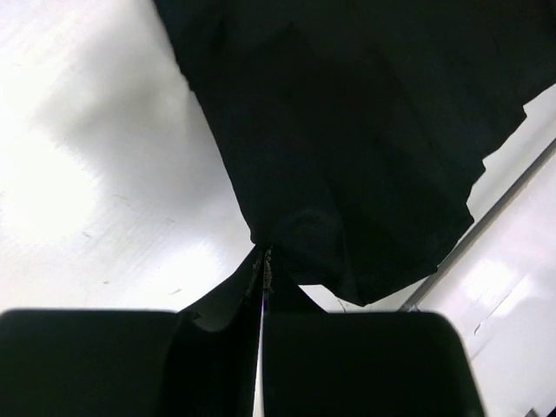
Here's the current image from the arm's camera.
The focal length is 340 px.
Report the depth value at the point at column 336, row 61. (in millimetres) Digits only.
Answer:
266
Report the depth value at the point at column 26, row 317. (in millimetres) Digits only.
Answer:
34
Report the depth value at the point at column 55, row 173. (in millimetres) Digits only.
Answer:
243
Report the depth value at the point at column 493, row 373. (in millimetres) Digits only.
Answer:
582
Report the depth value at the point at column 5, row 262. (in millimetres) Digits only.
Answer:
249
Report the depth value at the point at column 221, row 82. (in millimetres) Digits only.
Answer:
252
